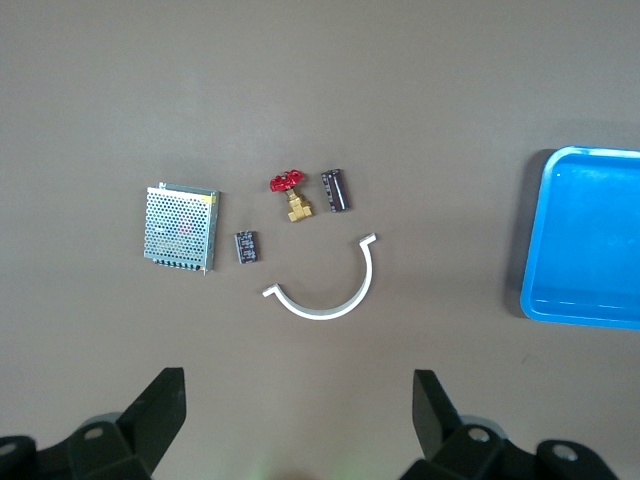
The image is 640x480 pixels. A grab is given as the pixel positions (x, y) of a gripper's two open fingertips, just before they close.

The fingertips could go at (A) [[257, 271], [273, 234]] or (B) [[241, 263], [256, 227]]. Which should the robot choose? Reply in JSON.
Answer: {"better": "B", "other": "slips"}

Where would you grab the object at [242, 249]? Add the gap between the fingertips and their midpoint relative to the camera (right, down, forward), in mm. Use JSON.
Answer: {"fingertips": [[234, 247], [263, 242]], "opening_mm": 47, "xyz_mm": [-118, 2, 616]}

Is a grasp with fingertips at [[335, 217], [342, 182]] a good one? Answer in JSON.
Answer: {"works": false, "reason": "finger_hits_object"}

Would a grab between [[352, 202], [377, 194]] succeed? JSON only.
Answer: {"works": false, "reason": "misses"}

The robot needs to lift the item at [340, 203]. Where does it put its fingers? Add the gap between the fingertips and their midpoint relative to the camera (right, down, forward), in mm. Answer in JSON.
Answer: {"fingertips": [[321, 195], [350, 185]], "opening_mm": 47, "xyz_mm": [20, -82, 594]}

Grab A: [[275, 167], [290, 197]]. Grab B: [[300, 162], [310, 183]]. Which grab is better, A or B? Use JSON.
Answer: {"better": "A", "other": "slips"}

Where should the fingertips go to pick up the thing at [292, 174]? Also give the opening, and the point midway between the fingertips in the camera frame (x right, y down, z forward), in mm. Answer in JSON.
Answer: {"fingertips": [[283, 166], [292, 194]], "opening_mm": 43, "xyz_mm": [-53, -96, 588]}

